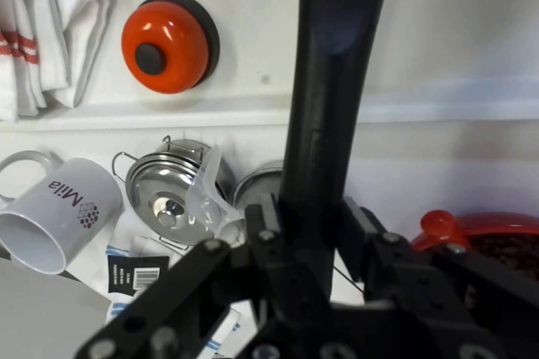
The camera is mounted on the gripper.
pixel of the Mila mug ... (73,204)
